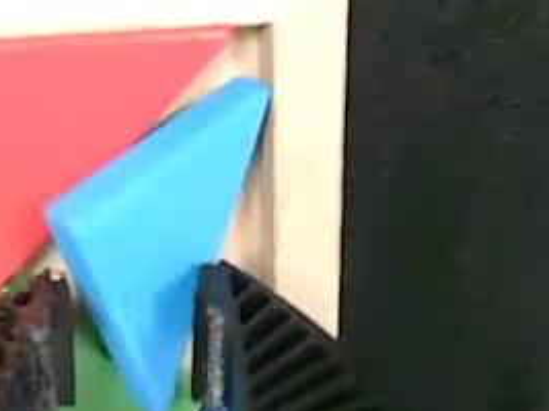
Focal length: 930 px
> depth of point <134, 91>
Looks like 12.8 centimetres.
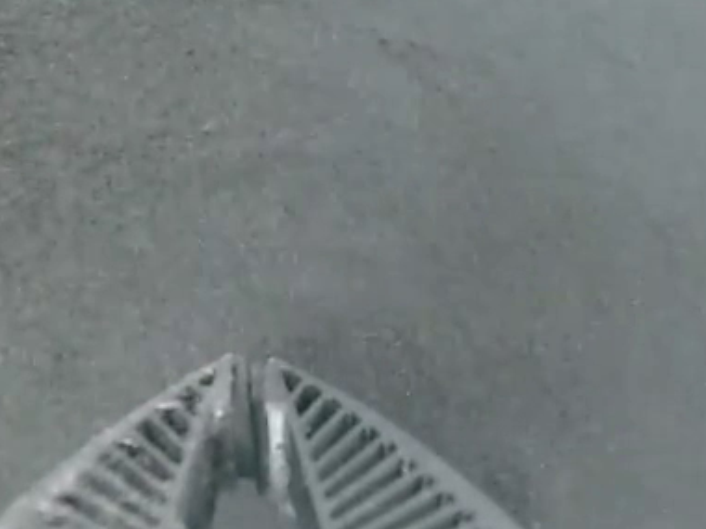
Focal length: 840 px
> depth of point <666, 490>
Looks like 18.8 centimetres.
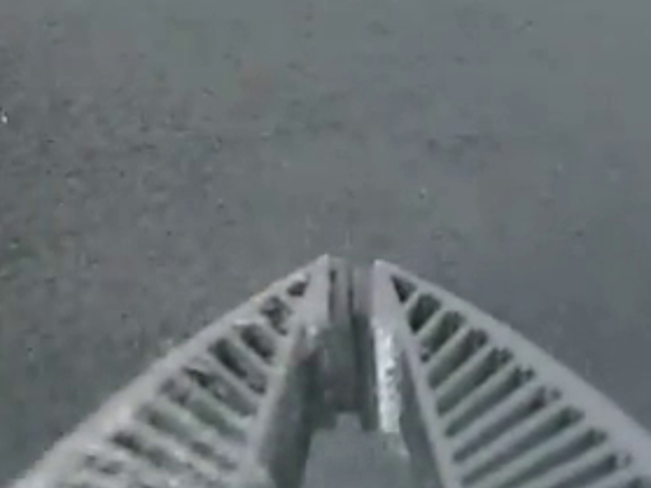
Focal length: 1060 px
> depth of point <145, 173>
Looks like 22.8 centimetres.
